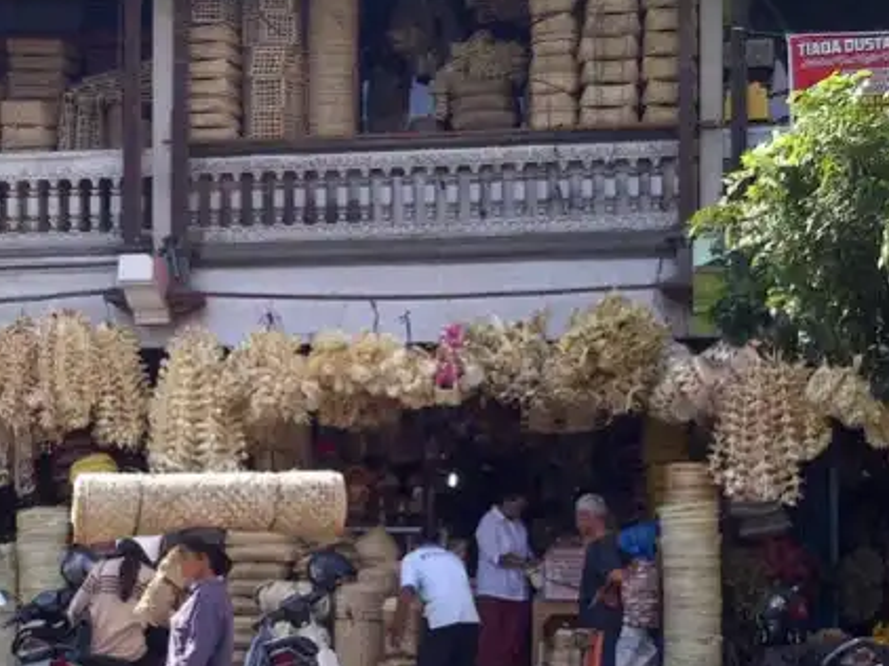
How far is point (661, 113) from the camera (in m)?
13.227
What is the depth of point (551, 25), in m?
13.609
